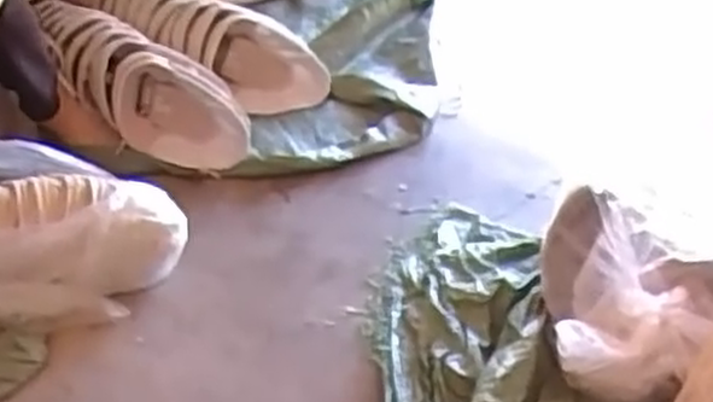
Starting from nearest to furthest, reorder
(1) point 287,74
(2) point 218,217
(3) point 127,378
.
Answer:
(3) point 127,378
(2) point 218,217
(1) point 287,74

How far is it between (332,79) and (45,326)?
0.599 metres

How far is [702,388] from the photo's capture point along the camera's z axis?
36.19 inches

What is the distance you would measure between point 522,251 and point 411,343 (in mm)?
198

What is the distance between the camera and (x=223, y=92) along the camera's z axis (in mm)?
1344

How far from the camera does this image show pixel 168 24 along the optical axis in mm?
1397

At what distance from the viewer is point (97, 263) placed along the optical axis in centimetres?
109.7

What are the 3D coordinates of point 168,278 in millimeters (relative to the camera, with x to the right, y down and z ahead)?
(-247, 101, 1175)

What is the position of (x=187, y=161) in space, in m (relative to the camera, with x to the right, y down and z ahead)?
(-0.263, -0.062, 1.384)

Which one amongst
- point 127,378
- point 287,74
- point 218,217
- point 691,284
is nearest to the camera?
point 691,284

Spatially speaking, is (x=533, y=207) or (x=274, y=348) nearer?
(x=274, y=348)

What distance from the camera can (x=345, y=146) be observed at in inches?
54.82

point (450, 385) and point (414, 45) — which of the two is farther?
point (414, 45)

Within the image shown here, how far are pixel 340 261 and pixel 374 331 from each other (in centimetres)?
13.9

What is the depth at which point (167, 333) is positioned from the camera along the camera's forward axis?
113.1 cm

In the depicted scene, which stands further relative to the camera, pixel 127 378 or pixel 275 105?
pixel 275 105

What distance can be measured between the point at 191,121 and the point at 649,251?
69.4 cm

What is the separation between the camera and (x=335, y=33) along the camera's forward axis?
150.3 cm

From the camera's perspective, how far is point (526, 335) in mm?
1084

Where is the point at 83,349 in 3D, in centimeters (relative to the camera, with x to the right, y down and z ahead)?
(-34.2, 18.5, 112.1)

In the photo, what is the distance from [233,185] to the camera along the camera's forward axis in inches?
53.15

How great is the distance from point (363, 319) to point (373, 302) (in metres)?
0.028

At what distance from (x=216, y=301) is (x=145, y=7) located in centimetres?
54.3
